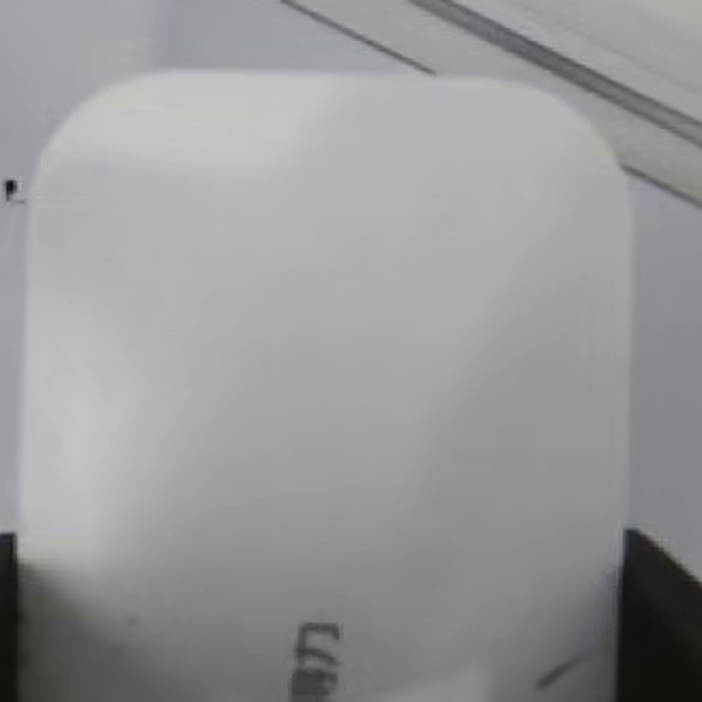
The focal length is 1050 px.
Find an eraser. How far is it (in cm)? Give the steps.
Position in the image: (316, 393)
Opposite edges: (19, 496), (622, 516)
Size in pixels = sqrt((622 - 19)^2 + (516 - 496)^2) = 603 px
True size: about 6.1 cm
Depth = focal length * true size / size in pixels = 1050 * 6.1 / 603 = 10.6 cm
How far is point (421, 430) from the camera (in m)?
0.11
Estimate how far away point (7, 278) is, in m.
0.20
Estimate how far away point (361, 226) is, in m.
0.11
